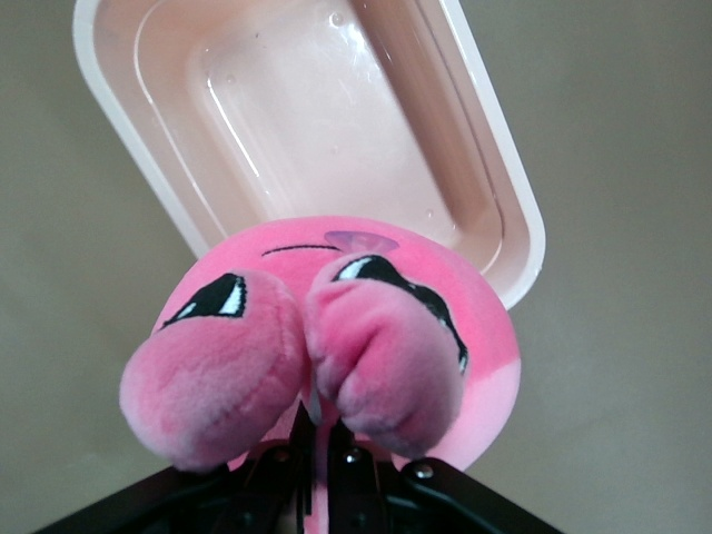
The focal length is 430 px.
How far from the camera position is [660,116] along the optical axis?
1.412 feet

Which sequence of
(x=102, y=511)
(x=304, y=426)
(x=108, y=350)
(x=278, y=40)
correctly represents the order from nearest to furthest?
(x=102, y=511), (x=304, y=426), (x=278, y=40), (x=108, y=350)

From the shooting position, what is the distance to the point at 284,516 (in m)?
0.093

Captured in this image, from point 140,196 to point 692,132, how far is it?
0.565 metres

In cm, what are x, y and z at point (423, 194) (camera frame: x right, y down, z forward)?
(6.5, -7.6, 43.6)

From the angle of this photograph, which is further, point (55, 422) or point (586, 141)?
point (55, 422)

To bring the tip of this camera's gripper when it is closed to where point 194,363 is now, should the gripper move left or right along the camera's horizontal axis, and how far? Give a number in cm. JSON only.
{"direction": "left", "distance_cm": 2.9}

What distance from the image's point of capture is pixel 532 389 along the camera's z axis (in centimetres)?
52.1

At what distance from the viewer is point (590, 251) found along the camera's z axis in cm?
47.1

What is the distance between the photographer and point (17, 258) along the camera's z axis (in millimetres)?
446

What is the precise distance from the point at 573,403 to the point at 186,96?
55.0 cm

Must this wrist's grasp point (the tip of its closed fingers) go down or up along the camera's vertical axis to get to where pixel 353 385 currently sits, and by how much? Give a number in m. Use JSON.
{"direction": "up", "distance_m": 0.031}

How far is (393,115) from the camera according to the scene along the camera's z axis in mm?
415

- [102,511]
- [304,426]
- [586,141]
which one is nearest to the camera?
[102,511]

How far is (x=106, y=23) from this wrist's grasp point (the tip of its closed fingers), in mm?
274

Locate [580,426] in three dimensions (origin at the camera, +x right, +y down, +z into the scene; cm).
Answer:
(28.0, 20.0, 54.1)

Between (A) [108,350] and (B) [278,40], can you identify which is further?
(A) [108,350]

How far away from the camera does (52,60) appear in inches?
15.37

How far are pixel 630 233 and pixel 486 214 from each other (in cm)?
19.7

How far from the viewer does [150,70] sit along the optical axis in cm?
31.9

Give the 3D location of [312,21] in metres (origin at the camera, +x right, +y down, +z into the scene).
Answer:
(-0.042, -0.225, 0.389)

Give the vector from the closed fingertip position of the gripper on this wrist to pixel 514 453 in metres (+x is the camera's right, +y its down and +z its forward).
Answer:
(0.210, 0.177, 0.384)

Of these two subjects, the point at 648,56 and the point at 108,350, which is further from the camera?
the point at 108,350

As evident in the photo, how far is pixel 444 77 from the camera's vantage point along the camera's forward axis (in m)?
0.329

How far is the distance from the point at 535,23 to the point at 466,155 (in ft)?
0.502

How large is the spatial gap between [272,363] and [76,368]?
491 mm

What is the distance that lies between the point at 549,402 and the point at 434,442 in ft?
1.604
